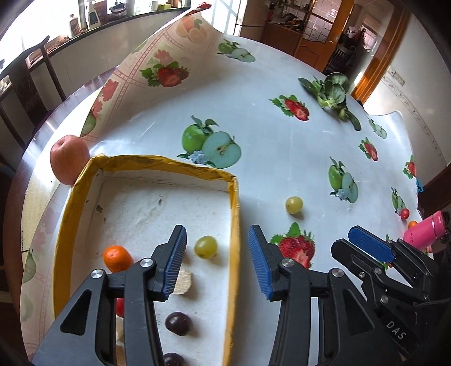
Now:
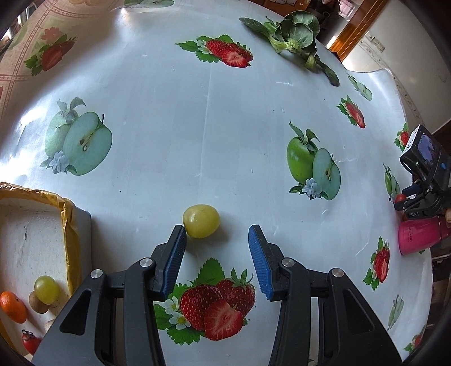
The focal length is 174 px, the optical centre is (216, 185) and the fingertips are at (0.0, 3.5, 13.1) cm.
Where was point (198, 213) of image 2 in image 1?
[294, 201]
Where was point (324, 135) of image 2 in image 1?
[348, 165]
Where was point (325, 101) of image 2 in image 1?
[350, 143]
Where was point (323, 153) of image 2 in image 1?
[348, 175]
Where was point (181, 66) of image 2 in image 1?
[277, 118]
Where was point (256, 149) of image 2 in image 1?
[314, 169]
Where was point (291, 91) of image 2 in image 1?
[330, 137]
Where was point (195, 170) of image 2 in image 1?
[287, 176]
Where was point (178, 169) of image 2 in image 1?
[279, 175]
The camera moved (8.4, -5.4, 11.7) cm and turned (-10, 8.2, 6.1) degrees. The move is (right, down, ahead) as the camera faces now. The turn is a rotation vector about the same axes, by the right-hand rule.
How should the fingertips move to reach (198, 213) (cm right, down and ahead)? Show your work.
Match in image 1: (294, 201)
Lens distortion: too large to triangulate
Depth by eye ≈ 11.9 cm
Right of the camera = (x − centre x) × depth / focal length = (198 − 216) × 11.9 / 174 = -1.2 cm
Down from the camera = (y − centre y) × depth / focal length = (213 − 185) × 11.9 / 174 = 1.9 cm
Offset = (right, down, depth) − fingertips = (-1.2, 1.9, 11.9) − (0.0, 3.5, 13.1) = (-1.2, -1.6, -1.2) cm
Between the fingers? maybe
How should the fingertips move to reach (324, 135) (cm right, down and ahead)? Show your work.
Match in image 1: (348, 165)
Lens distortion: too large to triangulate
Depth by eye ≈ 18.4 cm
Right of the camera ≈ 13.6 cm
Down from the camera ≈ -6.3 cm
Offset = (right, down, depth) − fingertips = (13.6, -6.3, 18.4) − (0.0, 3.5, 13.1) = (13.6, -9.8, 5.3) cm
Between the fingers? no
